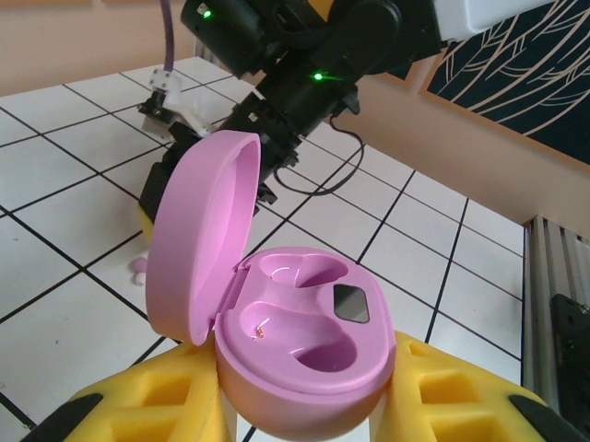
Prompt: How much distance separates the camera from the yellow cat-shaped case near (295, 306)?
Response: I don't see the yellow cat-shaped case anywhere in the frame.

